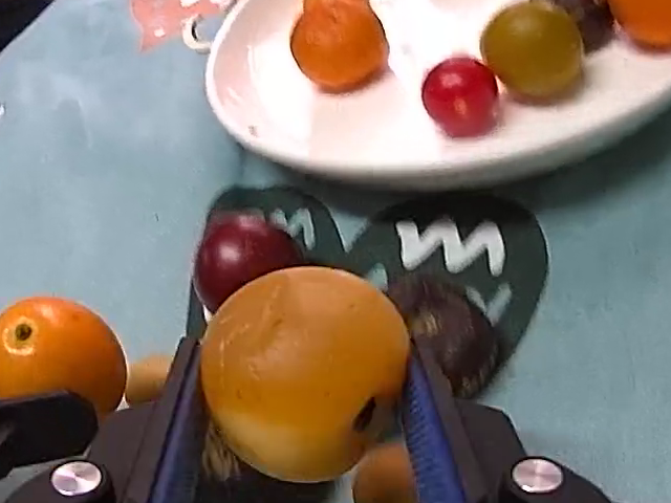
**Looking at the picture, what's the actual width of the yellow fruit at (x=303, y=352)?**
about 3.3 cm

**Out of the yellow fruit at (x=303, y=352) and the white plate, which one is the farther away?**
the white plate

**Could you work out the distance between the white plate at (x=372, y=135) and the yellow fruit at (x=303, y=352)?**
about 17.7 cm

